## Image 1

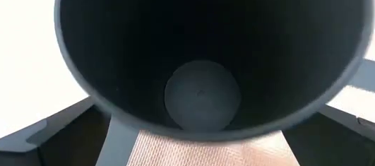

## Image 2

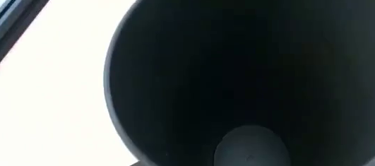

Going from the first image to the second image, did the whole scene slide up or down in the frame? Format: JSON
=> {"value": "down"}
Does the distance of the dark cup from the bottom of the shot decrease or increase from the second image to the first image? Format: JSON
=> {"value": "increase"}
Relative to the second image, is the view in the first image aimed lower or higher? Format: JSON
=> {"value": "lower"}
